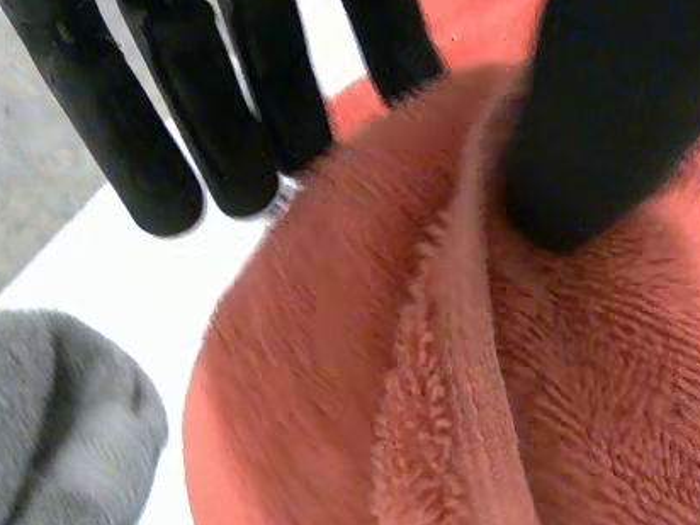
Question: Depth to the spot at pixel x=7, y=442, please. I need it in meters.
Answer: 0.230

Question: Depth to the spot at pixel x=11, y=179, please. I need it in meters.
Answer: 0.569

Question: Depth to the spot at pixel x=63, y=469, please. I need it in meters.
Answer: 0.238

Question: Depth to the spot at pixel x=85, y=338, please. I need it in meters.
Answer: 0.270

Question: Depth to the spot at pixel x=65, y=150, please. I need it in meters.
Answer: 0.588

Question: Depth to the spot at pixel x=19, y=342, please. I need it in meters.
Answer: 0.250

